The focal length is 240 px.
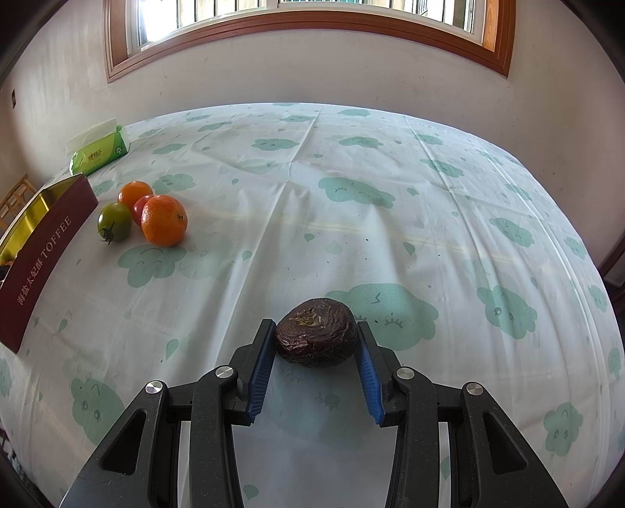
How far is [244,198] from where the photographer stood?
0.205m

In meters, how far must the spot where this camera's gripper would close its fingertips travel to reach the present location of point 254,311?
0.037

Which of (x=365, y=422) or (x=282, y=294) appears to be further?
(x=282, y=294)

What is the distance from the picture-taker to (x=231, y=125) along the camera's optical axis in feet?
1.166

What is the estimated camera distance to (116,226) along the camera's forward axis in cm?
15.4

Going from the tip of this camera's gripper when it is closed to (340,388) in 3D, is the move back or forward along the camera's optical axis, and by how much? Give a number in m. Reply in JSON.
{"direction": "back", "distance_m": 0.022}

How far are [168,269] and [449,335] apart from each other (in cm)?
19.5

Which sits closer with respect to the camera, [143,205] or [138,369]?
[138,369]

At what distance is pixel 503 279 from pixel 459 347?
86mm

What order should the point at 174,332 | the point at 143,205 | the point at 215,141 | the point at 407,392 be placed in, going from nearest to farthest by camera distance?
the point at 407,392 < the point at 174,332 < the point at 143,205 < the point at 215,141

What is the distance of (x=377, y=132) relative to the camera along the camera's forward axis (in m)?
0.338

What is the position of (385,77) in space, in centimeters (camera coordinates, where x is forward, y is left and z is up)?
(52.7, -21.3, 55.0)

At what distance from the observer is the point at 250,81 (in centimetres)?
58.6

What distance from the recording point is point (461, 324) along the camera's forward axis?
0.130 meters

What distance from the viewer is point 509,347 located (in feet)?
0.381

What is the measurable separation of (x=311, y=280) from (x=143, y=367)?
11.9cm

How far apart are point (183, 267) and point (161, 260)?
0.080ft

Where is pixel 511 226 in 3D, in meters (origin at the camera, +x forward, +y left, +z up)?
(0.202, -0.223, 0.043)

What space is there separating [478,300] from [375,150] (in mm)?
231

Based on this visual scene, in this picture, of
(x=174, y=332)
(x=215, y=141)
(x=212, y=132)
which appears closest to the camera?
(x=174, y=332)

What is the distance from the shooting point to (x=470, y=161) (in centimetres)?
30.9

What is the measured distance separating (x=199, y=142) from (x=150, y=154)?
94 millimetres

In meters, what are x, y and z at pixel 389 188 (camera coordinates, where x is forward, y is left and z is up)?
(0.224, -0.076, 0.077)

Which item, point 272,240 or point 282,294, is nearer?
point 282,294

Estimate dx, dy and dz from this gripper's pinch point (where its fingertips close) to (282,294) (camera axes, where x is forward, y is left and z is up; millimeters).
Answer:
(13, 20, 19)

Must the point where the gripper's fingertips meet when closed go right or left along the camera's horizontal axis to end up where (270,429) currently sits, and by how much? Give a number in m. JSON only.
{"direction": "left", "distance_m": 0.021}

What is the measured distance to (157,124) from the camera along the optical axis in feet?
1.431
